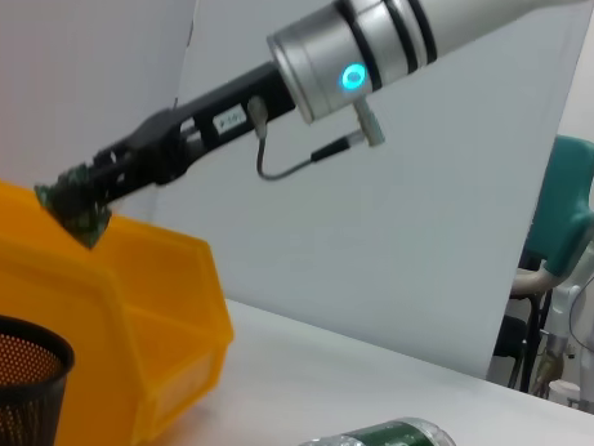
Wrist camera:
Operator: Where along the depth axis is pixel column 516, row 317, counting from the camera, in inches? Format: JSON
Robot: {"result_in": 97.7}
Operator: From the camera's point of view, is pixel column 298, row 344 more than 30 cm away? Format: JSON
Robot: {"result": true}
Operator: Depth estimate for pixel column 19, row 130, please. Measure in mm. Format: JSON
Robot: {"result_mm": 618}
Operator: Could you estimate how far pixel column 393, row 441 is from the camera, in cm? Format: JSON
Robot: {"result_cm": 44.9}
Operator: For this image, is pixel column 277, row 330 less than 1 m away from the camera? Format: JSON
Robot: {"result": true}
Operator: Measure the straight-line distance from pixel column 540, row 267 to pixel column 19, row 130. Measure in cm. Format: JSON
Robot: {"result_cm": 135.4}
